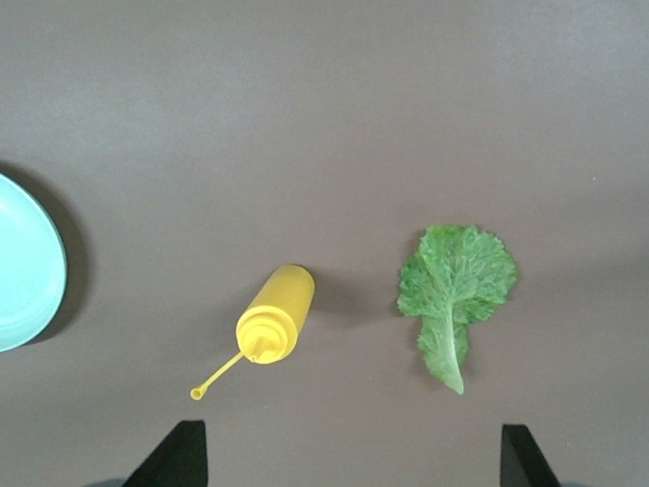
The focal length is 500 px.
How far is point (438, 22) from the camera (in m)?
0.473
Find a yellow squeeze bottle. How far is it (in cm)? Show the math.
Location: (271, 322)
Edges: (236, 325), (283, 357)
Size in pixels = sqrt((283 - 236)**2 + (357 - 325)**2) = 57 px
Real size ~ 4.3 cm
Depth = focal length * real size / size in pixels = 500 * 4.3 / 57 = 37.7 cm
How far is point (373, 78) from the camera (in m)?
0.483
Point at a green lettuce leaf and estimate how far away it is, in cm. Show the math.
Location: (458, 277)
Edges: (422, 351), (480, 231)
Size in pixels = sqrt((480 - 422)**2 + (351 - 231)**2) = 133 px
Real size ~ 13.9 cm
Depth = focal length * real size / size in pixels = 500 * 13.9 / 133 = 52.3 cm
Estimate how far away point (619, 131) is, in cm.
49.9
